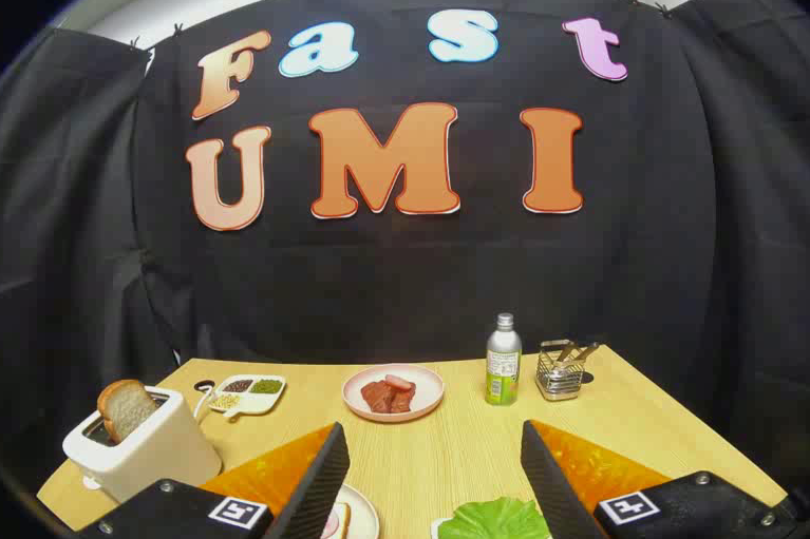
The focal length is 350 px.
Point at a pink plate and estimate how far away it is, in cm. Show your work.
Location: (429, 393)
Endpoints: (343, 393), (443, 393)
Size in the image = 443 - 343 = 100 px
True size ≈ 20.3 cm
Depth = focal length * true size / size in the image = 350 * 20.3 / 100 = 71.0 cm
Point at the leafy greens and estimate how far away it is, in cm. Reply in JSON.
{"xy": [495, 537], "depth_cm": 29.9}
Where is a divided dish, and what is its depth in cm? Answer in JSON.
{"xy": [246, 393], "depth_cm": 61.5}
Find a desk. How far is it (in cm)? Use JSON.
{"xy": [426, 463], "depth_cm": 46.5}
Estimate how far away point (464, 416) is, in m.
0.59
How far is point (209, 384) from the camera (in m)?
0.66
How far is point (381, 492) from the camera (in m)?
0.40
